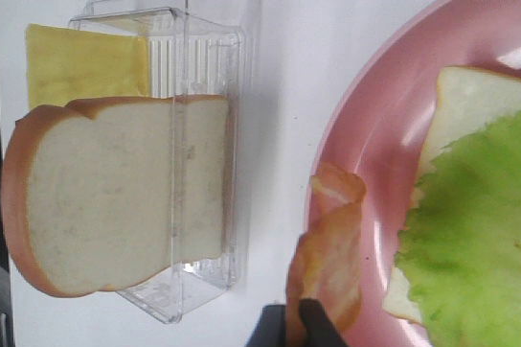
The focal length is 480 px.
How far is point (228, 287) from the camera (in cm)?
33.4
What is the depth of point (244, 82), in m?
0.298
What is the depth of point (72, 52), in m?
0.333
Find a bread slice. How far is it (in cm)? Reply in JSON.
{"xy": [86, 181], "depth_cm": 23.1}
